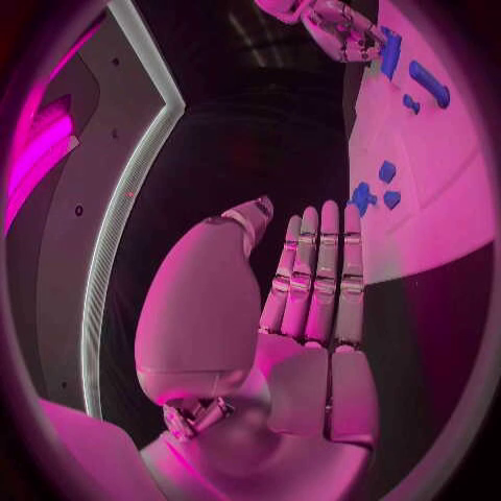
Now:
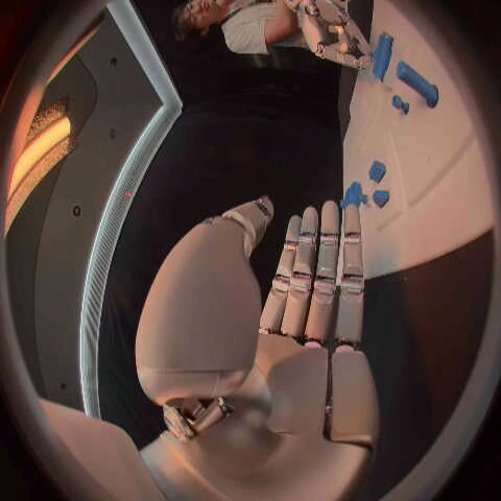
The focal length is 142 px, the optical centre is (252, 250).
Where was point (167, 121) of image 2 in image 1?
[169, 121]
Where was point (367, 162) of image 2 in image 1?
[376, 162]
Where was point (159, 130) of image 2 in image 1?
[161, 131]
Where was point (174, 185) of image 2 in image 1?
[176, 185]
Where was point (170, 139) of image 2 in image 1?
[172, 139]
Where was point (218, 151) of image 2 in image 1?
[221, 151]
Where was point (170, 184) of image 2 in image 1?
[172, 184]
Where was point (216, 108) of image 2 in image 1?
[219, 108]
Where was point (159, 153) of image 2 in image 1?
[161, 153]
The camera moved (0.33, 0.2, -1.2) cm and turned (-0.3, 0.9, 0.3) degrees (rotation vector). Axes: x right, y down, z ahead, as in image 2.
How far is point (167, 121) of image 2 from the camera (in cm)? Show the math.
Same point in image 1: (169, 121)
Lens distortion: too large to triangulate
Depth by eye: about 122.5 cm
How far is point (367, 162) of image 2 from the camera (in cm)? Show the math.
Same point in image 1: (376, 162)
Lens distortion: too large to triangulate
Depth by eye: about 18.3 cm
